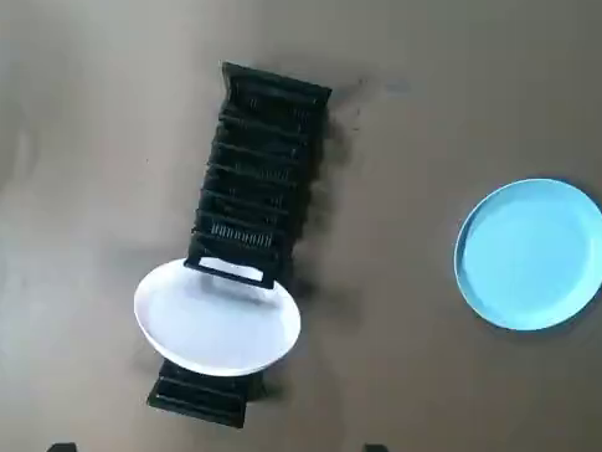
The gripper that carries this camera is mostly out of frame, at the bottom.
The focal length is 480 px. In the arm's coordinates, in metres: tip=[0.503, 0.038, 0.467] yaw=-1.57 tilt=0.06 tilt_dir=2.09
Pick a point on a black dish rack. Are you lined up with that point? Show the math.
Black dish rack: pixel (266, 154)
Spot straight below the gripper: (262, 275)
Error right in the picture ≈ 0.005 m
Error up in the picture ≈ 0.140 m
Picture right, in the arm's axes = (cos(yaw), sin(yaw)) = (cos(-1.57), sin(-1.57)) = (0.001, -1.000)
Picture up, in the arm's axes = (-sin(yaw), cos(yaw)) = (1.000, 0.001)
Move = error right · picture right + error up · picture up = 0.005 · (0.001, -1.000) + 0.140 · (1.000, 0.001) = (0.140, -0.005) m
Goal = tip + move = (0.503, 0.038) + (0.140, -0.005) = (0.643, 0.033) m
Distance to move = √(0.140² + (-0.005)²) = 0.140 m
Lined up (within 0.02 m)? 0.140 ≥ 0.02, so no
